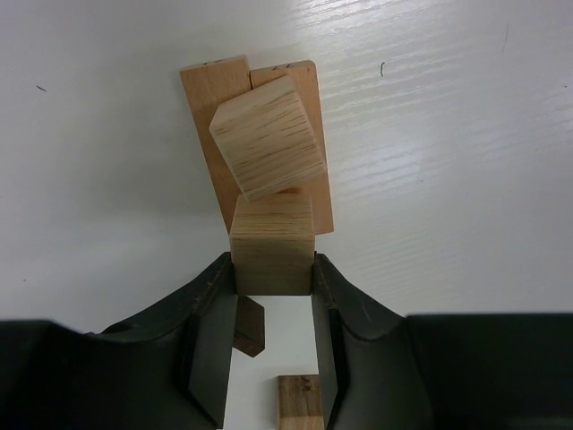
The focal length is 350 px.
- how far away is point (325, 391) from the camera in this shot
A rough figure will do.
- 9 cm or so.
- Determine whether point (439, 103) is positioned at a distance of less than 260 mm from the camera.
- Yes
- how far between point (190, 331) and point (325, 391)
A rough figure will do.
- I'd say 4 cm.
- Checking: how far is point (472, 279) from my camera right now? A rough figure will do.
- Point (472, 279) sits about 20 cm away.
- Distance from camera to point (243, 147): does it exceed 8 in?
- No
